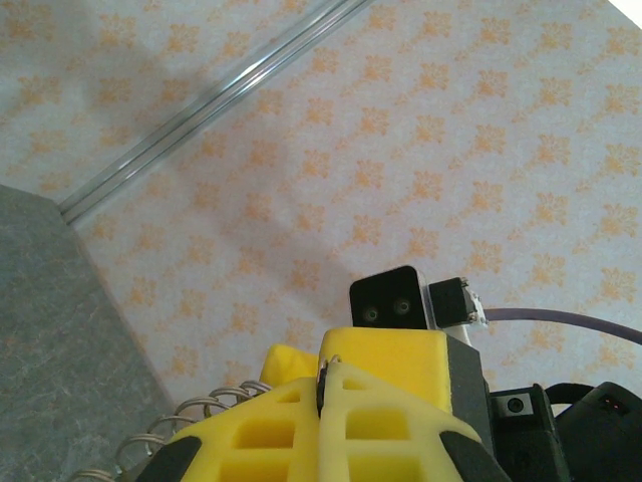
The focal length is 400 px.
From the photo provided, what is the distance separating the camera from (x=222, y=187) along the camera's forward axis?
687 mm

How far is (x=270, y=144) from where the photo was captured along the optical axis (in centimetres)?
68.4

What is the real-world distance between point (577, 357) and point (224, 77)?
2.329 ft

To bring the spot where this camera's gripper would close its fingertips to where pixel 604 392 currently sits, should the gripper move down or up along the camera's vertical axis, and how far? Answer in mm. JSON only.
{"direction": "down", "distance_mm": 41}

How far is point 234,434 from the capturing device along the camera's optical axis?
67 millimetres

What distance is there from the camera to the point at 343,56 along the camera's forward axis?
0.69 meters

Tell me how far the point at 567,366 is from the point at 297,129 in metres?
0.56

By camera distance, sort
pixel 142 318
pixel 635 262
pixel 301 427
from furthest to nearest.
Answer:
pixel 142 318, pixel 635 262, pixel 301 427

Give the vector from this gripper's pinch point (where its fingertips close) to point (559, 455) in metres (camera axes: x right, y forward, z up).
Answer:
(0.082, 0.041, -0.039)

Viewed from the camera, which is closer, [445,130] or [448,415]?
[448,415]

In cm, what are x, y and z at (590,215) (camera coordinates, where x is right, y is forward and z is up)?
(41.3, 58.9, 4.0)

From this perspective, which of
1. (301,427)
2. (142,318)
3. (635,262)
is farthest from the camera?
(142,318)

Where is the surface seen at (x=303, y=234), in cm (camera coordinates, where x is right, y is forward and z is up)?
(-2.1, 65.4, 1.2)

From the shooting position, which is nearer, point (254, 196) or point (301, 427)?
point (301, 427)

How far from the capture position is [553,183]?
60.4 cm

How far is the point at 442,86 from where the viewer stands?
0.65m

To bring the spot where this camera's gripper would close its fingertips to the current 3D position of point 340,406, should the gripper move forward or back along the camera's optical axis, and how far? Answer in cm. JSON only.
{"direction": "back", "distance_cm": 2.1}

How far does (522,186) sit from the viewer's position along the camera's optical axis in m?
0.61

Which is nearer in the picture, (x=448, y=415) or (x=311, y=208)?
(x=448, y=415)

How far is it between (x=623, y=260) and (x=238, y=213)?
59.9 centimetres

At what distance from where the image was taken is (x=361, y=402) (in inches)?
2.91

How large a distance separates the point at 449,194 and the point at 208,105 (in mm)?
435

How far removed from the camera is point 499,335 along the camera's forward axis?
589 mm

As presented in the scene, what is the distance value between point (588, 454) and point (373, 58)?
647 millimetres

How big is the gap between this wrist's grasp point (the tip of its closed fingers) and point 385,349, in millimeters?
26

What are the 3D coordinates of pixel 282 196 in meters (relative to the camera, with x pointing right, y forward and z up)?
(-0.057, 0.668, 0.077)

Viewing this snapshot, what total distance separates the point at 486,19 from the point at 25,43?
2.185 feet
